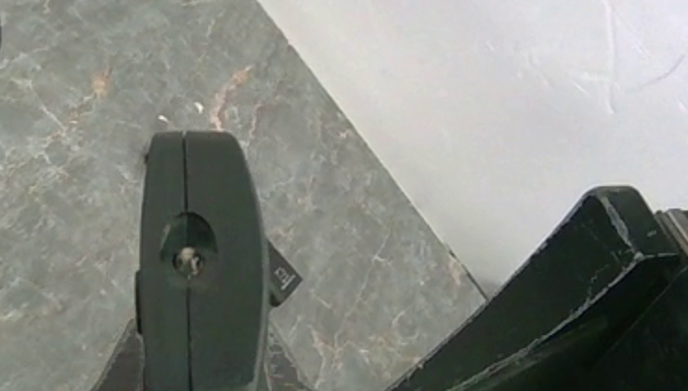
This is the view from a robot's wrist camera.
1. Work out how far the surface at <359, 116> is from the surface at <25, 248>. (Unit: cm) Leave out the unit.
47
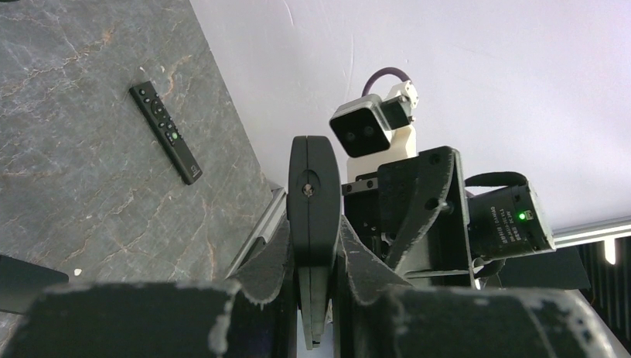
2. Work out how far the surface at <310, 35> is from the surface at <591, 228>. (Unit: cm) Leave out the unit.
77
